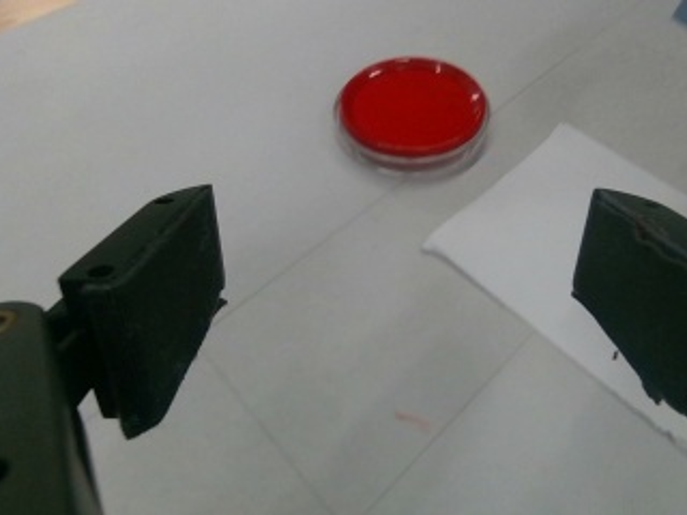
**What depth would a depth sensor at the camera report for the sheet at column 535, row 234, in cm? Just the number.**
20.3

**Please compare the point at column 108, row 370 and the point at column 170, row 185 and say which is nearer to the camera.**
point at column 108, row 370

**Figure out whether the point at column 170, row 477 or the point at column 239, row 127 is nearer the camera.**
point at column 170, row 477

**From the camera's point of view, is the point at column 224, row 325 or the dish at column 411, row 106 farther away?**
dish at column 411, row 106

